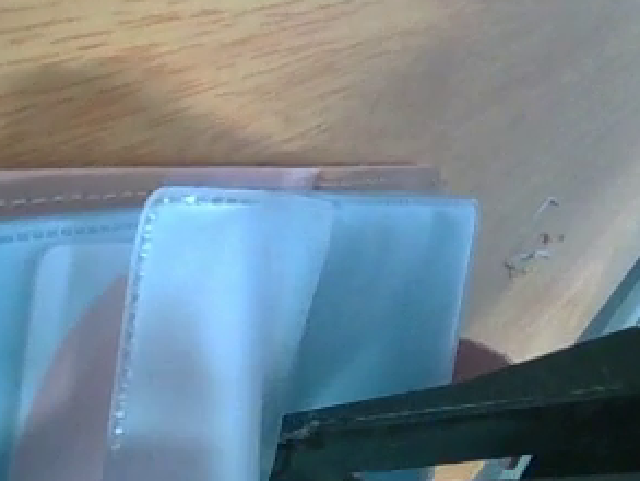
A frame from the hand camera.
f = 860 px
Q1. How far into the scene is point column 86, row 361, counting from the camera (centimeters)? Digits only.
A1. 10.6

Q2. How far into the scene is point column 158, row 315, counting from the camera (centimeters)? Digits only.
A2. 11.5

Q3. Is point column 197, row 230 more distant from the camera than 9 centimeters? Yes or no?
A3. Yes.

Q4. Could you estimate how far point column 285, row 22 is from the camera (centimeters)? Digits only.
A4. 13.7

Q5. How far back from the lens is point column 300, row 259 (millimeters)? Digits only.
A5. 144

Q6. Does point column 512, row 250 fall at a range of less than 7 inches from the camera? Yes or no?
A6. No.

